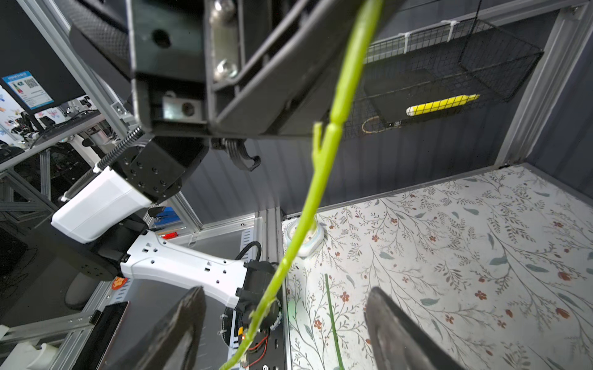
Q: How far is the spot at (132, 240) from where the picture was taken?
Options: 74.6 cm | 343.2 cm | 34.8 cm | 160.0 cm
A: 34.8 cm
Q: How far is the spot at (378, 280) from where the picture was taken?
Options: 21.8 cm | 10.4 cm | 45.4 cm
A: 45.4 cm
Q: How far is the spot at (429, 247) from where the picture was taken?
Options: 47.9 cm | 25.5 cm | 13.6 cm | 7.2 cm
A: 47.9 cm
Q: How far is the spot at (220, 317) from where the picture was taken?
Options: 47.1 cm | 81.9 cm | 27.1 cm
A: 47.1 cm
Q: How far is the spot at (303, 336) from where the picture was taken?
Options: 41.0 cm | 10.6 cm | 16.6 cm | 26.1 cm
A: 41.0 cm
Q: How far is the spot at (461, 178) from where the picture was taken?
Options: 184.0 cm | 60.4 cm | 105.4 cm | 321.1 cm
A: 60.4 cm
